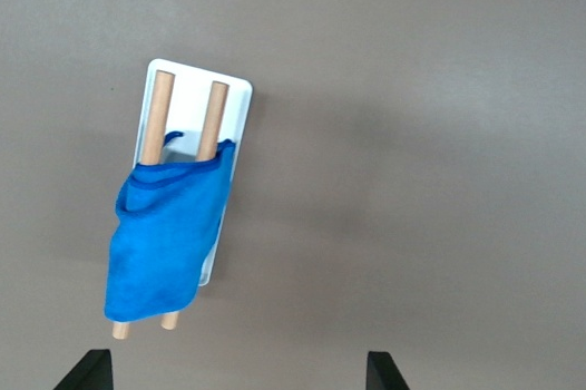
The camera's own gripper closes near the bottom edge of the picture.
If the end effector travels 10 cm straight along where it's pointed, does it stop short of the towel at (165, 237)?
yes
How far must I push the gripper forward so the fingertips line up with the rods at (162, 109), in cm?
That'd be 17.3 cm.
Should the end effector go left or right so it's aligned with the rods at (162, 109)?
That's left.
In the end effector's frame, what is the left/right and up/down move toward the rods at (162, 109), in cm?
It's 6.9 cm to the left and 12.6 cm up in the gripper's frame.
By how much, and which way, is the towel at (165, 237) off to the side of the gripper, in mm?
Around 75 mm to the left.
